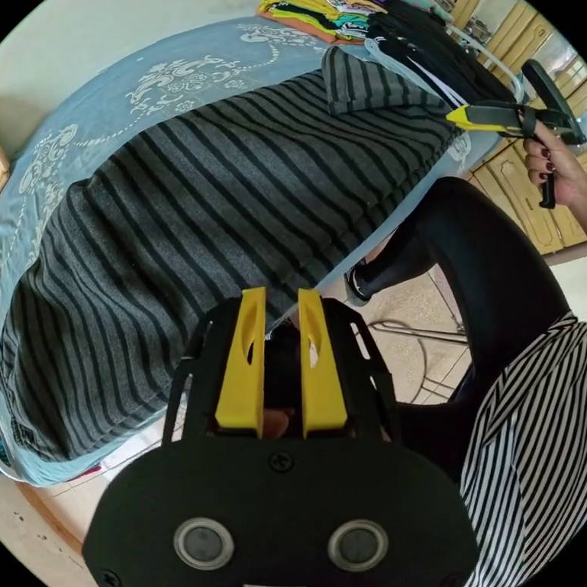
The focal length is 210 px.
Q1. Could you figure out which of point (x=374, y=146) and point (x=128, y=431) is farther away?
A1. Point (x=374, y=146)

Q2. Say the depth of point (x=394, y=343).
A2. 36.0 inches

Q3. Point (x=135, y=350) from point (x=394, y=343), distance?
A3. 38.5 inches

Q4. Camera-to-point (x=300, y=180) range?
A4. 9.4 inches

